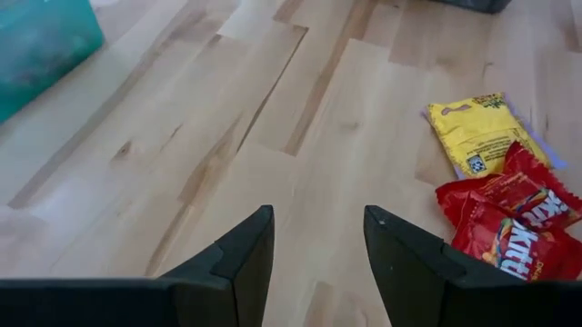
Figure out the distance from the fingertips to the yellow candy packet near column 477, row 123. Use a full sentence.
The distance from the fingertips to the yellow candy packet near column 477, row 123 is 180mm.
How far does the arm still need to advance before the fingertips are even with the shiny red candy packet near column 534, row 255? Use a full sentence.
The forward offset of the shiny red candy packet near column 534, row 255 from the gripper's fingertips along the gripper's axis is 43mm.
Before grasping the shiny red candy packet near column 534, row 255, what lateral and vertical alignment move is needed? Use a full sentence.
In its own frame, the gripper should go toward the shiny red candy packet near column 534, row 255 by 128mm right and 50mm down.
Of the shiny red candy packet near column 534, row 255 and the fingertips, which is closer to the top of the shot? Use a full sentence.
The fingertips are nearer the top of the shot than the shiny red candy packet near column 534, row 255.
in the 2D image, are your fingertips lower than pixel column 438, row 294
No.
